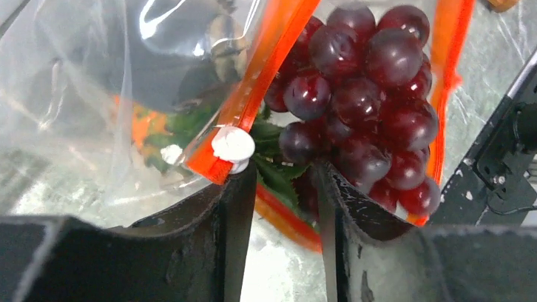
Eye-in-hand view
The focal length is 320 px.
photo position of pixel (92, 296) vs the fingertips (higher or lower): lower
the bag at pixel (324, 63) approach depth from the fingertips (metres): 0.023
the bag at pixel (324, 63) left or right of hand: right
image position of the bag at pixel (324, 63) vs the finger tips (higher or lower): higher
